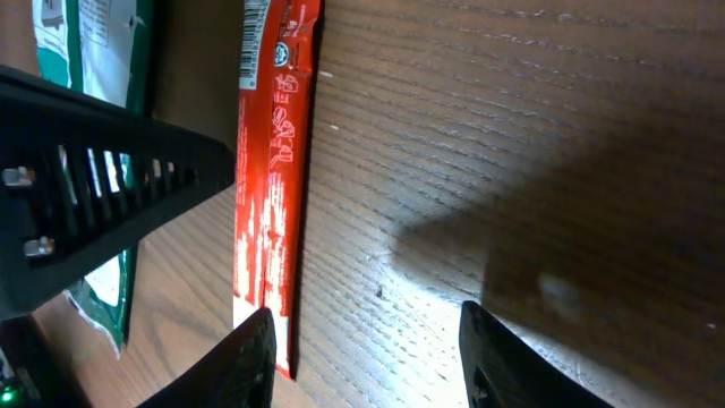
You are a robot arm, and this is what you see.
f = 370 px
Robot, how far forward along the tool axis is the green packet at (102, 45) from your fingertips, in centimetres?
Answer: 11.9 cm
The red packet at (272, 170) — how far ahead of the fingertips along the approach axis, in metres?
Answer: 0.051 m
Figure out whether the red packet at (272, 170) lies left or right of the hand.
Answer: left
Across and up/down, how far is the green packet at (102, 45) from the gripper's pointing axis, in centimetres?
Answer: left by 12.5 cm, up by 6.7 cm
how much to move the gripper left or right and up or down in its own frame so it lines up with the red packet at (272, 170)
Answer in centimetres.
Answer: left by 3.1 cm, up by 2.7 cm
